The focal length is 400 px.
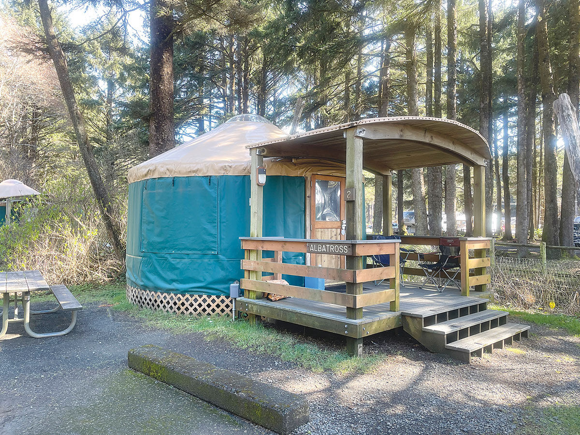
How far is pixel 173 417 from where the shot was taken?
2682 millimetres

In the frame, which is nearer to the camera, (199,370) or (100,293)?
(199,370)

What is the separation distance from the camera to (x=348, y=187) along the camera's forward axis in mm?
3934

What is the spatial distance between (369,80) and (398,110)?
161 cm

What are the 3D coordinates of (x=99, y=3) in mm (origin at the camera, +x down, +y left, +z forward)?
(-4499, 4002, 8445)

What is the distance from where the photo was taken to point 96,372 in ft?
11.9

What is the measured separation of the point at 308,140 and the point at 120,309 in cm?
396

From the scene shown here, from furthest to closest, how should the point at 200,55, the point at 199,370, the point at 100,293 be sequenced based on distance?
1. the point at 200,55
2. the point at 100,293
3. the point at 199,370

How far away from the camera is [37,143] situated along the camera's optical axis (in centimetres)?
1698

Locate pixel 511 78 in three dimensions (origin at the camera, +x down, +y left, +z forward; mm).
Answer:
(-4635, -7350, 13375)

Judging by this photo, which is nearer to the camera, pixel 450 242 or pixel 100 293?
pixel 450 242

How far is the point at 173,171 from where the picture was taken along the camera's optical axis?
594cm

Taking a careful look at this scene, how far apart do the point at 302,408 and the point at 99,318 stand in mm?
4275

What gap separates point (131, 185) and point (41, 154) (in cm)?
1303

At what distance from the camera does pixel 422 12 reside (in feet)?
27.2

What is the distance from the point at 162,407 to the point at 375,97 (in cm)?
1206

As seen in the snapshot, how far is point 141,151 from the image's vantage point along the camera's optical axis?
1369 centimetres

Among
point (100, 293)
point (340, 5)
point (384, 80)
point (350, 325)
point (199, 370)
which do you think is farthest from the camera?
point (384, 80)

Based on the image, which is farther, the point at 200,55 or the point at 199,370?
the point at 200,55

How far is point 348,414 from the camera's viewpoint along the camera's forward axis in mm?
2781

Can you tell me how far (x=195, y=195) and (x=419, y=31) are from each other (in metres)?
7.25

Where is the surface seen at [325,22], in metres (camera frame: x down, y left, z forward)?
(-4.78, -0.86, 9.88)

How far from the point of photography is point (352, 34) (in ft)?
33.6
